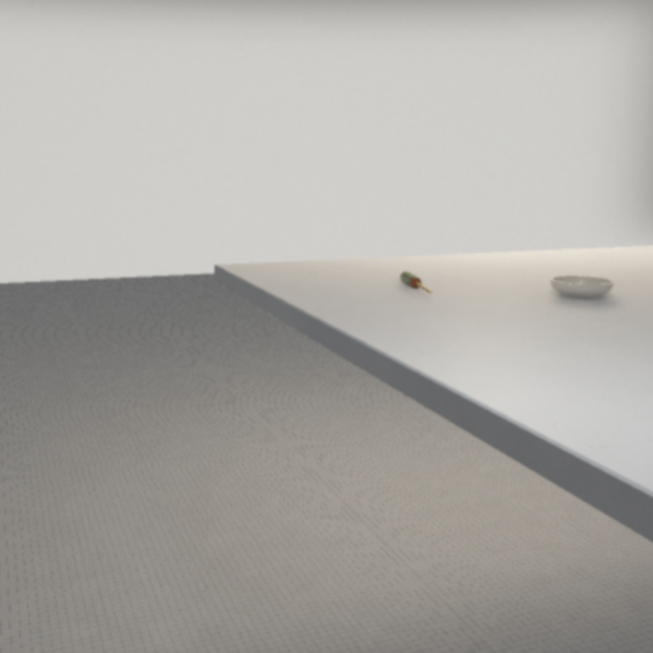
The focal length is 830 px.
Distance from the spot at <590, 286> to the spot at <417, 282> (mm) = 231 mm
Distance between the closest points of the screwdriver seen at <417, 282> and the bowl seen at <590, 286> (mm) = 162 mm
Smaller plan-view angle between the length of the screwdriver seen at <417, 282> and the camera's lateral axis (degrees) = 81 degrees
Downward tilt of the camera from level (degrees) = 12 degrees
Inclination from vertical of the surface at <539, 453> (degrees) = 0 degrees
